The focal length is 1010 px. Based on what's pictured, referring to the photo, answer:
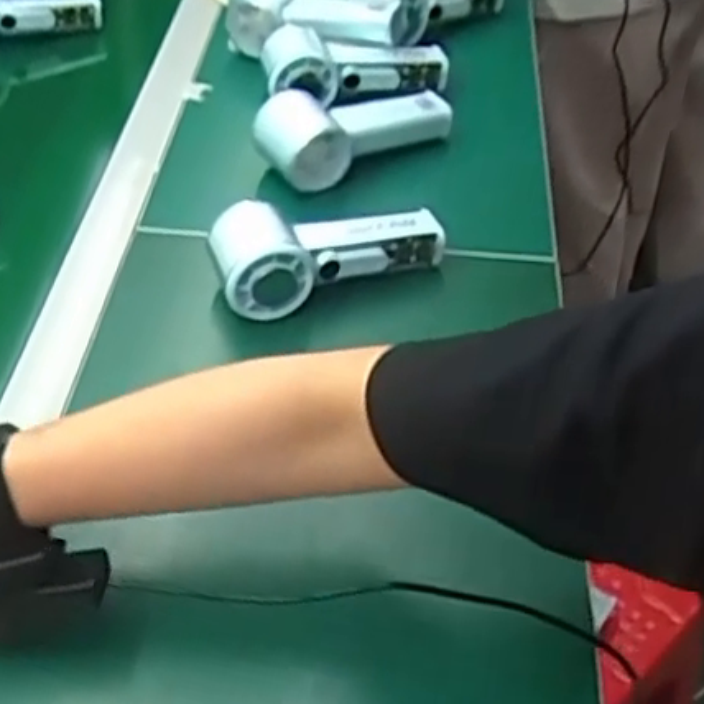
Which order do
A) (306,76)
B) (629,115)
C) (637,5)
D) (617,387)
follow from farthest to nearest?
(629,115), (637,5), (306,76), (617,387)

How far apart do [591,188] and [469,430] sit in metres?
0.985

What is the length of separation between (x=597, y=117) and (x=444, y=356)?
0.882 metres

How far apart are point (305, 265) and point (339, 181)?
0.499 feet

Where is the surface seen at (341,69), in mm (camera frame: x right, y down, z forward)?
(-9, -235, 840)

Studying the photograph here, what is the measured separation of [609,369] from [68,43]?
31.47 inches

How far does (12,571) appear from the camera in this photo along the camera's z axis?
0.454 metres

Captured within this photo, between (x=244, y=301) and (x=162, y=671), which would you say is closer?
(x=162, y=671)

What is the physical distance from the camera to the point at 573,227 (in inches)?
53.61

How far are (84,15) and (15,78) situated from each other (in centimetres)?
9.1

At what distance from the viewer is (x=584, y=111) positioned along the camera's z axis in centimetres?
119.1

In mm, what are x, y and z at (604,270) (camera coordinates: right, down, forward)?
(357, -115, 1444)

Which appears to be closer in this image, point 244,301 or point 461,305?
point 244,301

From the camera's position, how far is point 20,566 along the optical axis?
455mm

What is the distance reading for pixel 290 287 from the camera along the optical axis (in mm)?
649

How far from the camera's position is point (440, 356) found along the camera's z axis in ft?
1.358

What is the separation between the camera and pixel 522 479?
1.270ft

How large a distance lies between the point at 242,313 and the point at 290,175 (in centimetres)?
15.7

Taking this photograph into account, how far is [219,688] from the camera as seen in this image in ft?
1.511

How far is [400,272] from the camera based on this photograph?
2.246ft

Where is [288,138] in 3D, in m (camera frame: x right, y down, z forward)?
(-0.048, -0.161, 0.762)

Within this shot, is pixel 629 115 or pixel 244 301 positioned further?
pixel 629 115

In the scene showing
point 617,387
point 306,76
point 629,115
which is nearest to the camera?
point 617,387
